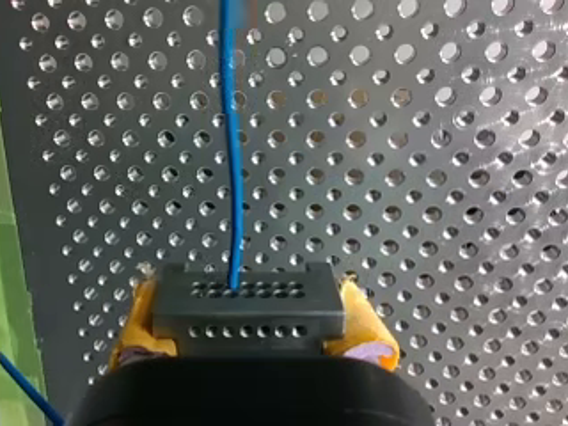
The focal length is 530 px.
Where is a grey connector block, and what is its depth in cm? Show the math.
Pixel: (274, 318)
Edges: (153, 309), (341, 309)
Size in pixels = 341 - 153 = 188 px
Actual size ~ 4.1 cm
Distance from the camera = focal length * actual size / size in pixels = 530 * 4.1 / 188 = 11.6 cm
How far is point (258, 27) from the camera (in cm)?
25.6
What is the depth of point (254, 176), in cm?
28.8
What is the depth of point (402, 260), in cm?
29.4
